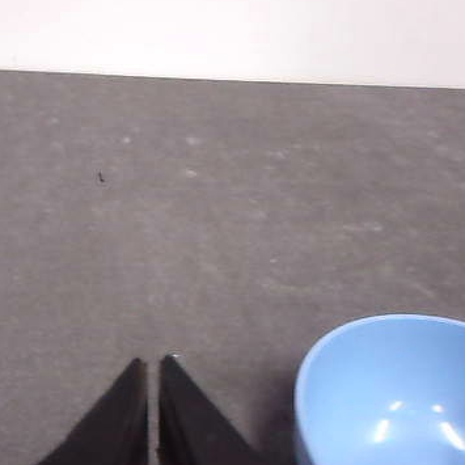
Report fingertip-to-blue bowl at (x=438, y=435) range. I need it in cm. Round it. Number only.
20
